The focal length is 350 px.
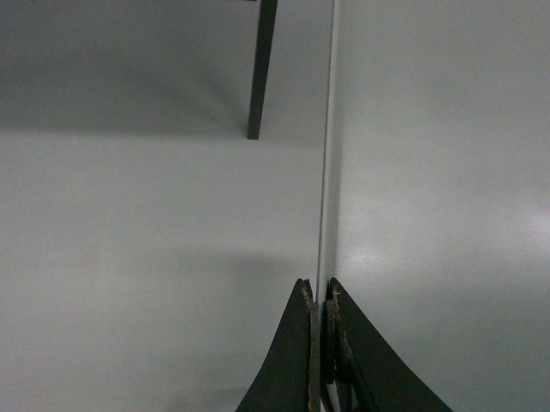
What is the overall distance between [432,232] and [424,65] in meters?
0.06

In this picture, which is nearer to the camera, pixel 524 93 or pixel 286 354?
pixel 286 354

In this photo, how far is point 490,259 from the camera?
0.11m

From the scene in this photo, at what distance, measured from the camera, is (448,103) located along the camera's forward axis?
127 millimetres

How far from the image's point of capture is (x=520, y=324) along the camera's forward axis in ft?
0.36

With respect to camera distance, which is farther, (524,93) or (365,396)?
(524,93)

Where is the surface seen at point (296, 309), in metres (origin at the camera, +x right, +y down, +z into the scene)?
(0.003, 0.023, 0.082)

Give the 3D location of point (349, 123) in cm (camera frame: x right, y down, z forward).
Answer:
(2.3, -3.2, 12.3)

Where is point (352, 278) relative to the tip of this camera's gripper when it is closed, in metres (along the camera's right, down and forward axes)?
(0.013, -0.002, 0.011)

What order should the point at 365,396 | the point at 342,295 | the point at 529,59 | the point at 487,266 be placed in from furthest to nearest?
the point at 529,59 > the point at 487,266 > the point at 342,295 > the point at 365,396

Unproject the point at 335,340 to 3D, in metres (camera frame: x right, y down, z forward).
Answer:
(0.012, 0.030, 0.083)

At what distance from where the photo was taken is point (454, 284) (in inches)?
4.30

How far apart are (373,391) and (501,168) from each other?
0.10m

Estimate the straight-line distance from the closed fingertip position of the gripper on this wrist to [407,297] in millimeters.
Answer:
30

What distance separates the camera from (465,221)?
11.7cm

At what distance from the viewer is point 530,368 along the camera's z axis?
0.11m

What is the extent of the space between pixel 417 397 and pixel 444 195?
0.08 m

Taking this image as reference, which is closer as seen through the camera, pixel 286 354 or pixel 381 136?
pixel 286 354

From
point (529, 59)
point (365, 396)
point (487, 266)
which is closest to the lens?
point (365, 396)

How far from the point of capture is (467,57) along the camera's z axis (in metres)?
0.14

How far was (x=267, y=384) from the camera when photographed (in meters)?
0.06

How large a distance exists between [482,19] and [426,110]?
57mm

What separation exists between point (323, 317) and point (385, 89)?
0.08 metres

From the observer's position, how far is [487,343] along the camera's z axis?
4.14 inches

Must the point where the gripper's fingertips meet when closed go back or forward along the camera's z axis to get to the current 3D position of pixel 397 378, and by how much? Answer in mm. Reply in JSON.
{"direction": "back", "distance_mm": 36}

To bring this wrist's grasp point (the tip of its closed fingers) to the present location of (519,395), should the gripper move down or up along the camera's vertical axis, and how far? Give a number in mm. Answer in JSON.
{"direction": "down", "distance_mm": 32}
